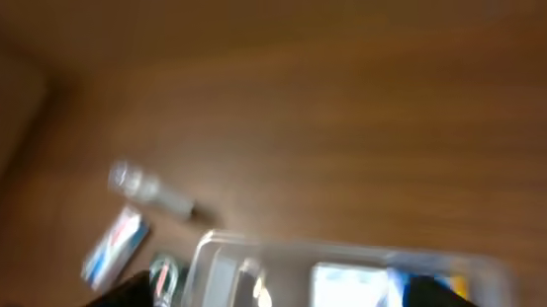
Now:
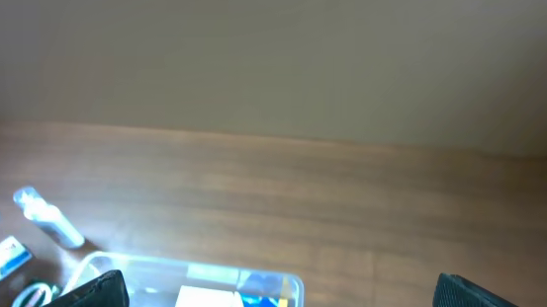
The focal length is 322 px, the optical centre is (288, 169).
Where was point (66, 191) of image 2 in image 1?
[162, 153]
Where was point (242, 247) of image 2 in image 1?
[376, 200]
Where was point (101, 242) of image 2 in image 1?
[211, 205]
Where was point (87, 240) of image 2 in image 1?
[196, 205]
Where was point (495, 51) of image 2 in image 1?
out of view
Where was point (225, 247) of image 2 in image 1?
[353, 202]
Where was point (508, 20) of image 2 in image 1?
out of view
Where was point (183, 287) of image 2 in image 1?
[317, 265]
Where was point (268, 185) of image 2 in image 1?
[393, 109]
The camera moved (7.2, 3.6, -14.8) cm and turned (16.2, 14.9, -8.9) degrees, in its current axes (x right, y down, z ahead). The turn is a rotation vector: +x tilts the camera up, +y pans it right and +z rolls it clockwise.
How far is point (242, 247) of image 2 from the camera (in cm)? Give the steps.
In image 1: (376, 200)
Lens distortion: small
Without the rotation = (376, 200) rotated by (-16.2, -14.9, 8.9) degrees = (280, 302)
Parallax in y = 302 − 247 = 55 px
Pixels from centre = 302 − 169 = 133 px
Depth = (focal length × move down − pixels from centre × move ahead) ÷ parallax = (322 × 3.6 − 133 × (-14.8)) ÷ 55 = (1159.2 − (-1968.4)) ÷ 55 = 3127.6 ÷ 55 = 56.9 cm
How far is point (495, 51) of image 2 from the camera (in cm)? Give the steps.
In image 1: out of view, so can't triangulate
Depth ≈ 55.9 cm
